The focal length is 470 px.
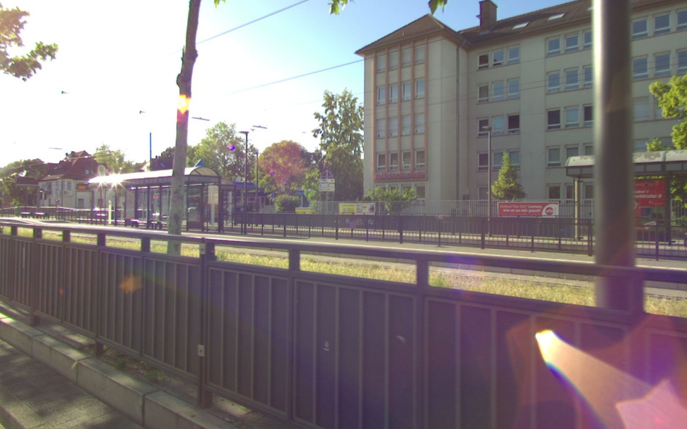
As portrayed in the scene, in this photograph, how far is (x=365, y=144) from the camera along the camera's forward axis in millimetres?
47927

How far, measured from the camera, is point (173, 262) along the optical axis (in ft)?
43.4

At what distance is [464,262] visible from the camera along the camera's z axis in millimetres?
11652

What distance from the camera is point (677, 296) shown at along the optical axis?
8559mm

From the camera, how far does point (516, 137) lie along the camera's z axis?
146ft

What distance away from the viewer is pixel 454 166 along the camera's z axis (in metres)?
45.1

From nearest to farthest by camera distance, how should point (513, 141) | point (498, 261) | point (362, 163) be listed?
point (498, 261)
point (513, 141)
point (362, 163)

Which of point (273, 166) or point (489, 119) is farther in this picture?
point (273, 166)

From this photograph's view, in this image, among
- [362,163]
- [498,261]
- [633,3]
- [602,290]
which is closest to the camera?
[633,3]

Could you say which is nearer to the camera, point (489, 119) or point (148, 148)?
point (489, 119)

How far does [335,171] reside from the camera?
54.0 metres

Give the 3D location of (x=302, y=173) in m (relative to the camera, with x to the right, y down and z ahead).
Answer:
(-4.97, -4.82, 55.82)

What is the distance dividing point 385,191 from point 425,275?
35.7 metres

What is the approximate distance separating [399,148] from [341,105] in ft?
41.6

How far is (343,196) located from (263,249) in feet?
122

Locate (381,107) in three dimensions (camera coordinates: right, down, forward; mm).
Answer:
(3830, -10356, 46765)

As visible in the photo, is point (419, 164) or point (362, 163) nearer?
point (362, 163)

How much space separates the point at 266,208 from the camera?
76941 mm

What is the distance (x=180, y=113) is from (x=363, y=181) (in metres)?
44.4

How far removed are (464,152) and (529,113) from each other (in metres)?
6.76

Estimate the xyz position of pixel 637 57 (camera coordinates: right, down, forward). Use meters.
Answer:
(0.92, -0.48, 1.52)

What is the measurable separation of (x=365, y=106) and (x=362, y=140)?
3.45 metres

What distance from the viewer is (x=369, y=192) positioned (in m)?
42.8
